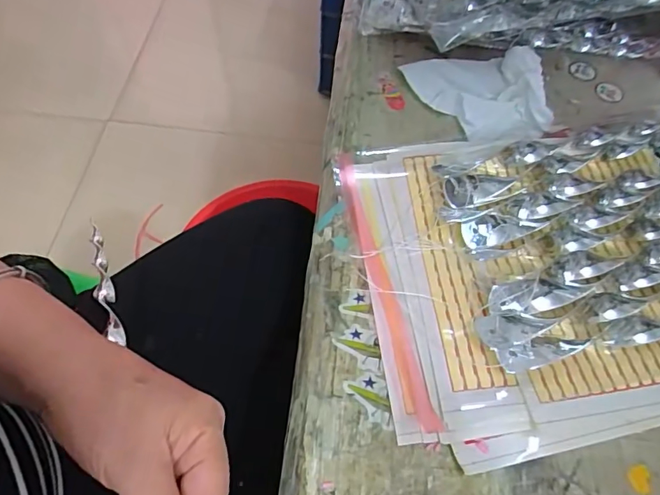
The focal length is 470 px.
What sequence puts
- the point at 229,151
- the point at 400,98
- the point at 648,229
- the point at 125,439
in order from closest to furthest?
the point at 125,439 < the point at 648,229 < the point at 400,98 < the point at 229,151

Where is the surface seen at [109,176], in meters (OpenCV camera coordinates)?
(-0.626, -0.202, 1.322)

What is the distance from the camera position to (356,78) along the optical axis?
0.45 m

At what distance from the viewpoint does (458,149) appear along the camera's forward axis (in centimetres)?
38.8

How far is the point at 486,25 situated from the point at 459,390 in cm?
32.1

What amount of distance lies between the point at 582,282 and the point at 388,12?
0.32m

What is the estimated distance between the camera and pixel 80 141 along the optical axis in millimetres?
1312

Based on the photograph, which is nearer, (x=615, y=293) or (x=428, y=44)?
(x=615, y=293)

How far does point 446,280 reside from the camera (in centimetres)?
33.8

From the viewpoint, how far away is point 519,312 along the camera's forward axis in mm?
321

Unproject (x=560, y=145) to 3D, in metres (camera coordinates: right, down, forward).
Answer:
(0.195, -0.086, 0.395)

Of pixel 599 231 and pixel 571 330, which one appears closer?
pixel 571 330

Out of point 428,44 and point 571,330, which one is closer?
point 571,330

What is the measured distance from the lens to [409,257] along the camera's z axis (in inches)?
13.64

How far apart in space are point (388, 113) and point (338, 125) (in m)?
0.05

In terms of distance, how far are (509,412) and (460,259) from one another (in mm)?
110

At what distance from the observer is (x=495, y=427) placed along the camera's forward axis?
0.29 m

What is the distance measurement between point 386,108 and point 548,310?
229mm

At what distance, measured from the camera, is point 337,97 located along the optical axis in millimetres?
441

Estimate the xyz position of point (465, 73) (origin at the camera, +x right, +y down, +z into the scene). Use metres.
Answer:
(0.133, -0.170, 0.456)

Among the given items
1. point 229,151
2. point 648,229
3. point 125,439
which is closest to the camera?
point 125,439

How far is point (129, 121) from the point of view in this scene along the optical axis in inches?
50.68

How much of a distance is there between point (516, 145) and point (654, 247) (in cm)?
12.8
